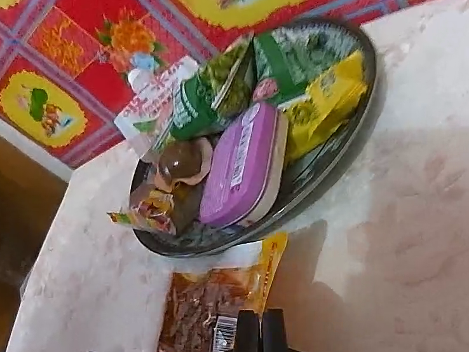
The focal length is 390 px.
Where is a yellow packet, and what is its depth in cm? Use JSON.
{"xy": [325, 98], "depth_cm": 15.6}
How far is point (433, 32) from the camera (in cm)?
17.9
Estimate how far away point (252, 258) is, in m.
0.171
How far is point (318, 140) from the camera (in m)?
0.174
